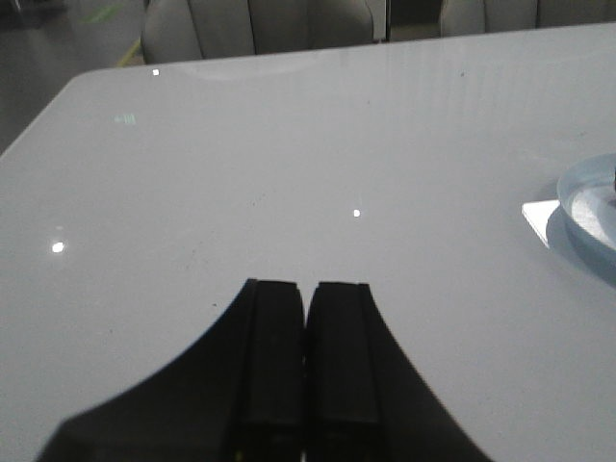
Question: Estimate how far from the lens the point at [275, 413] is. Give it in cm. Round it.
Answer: 7 cm.

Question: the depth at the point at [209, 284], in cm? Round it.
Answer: 37 cm.

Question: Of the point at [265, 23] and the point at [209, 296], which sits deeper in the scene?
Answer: The point at [265, 23].

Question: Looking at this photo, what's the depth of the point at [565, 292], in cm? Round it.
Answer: 34 cm.

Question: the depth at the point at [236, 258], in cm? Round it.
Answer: 40 cm.

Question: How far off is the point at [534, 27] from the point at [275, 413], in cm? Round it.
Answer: 114 cm.

